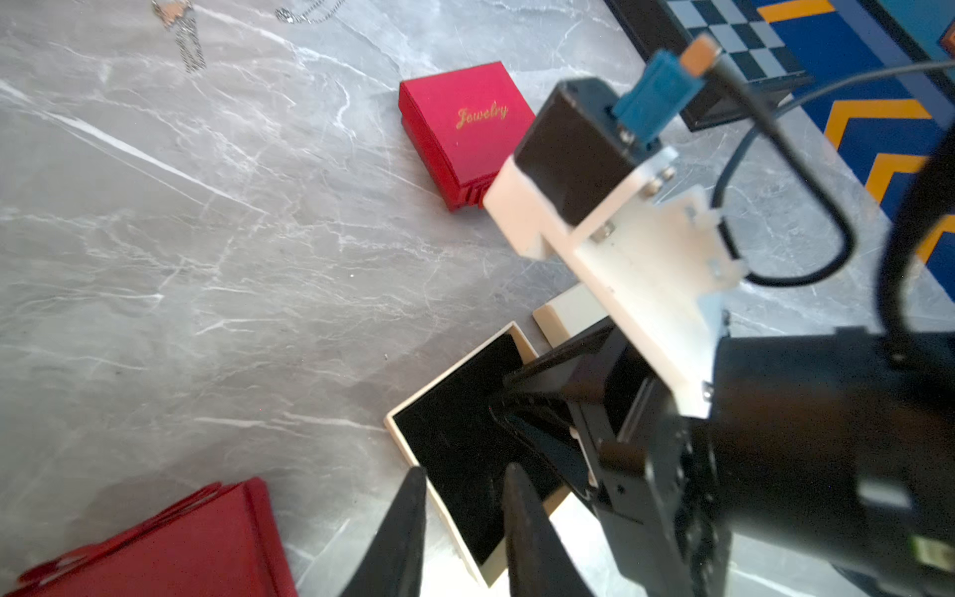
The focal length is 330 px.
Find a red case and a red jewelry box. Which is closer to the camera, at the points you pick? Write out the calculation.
Red case: at (207, 548), depth ~ 12.8 cm
Red jewelry box: at (465, 110), depth ~ 23.0 cm
Compare the depths: 12.8 < 23.0
Closer to the camera: red case
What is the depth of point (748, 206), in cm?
32.9
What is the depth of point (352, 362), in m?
0.20
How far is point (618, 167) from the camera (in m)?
0.09
